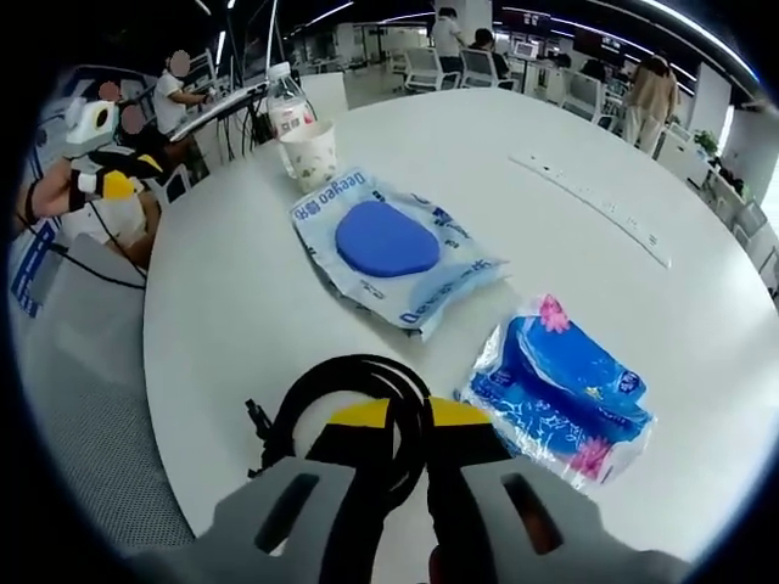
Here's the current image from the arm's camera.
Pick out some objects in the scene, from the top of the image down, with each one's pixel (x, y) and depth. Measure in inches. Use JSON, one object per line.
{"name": "white office chair", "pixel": [425, 74], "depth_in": 88.3}
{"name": "plastic water bottle", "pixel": [289, 108], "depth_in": 9.7}
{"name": "paper cup", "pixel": [310, 149], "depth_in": 9.4}
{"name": "blue oval object", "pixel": [375, 239], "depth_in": 8.8}
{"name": "light blue plastic package", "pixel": [415, 304], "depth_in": 6.9}
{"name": "light blue plastic package", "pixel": [554, 396], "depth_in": 5.0}

